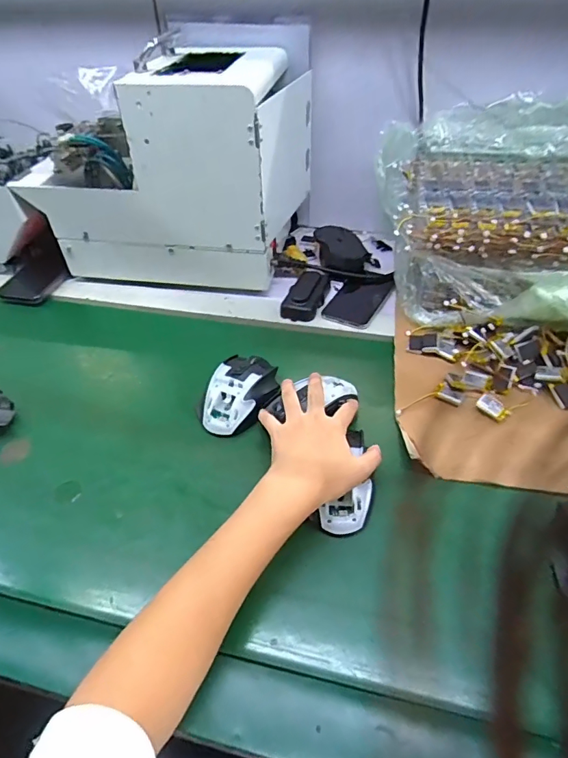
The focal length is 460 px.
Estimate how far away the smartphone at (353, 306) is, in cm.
66.6
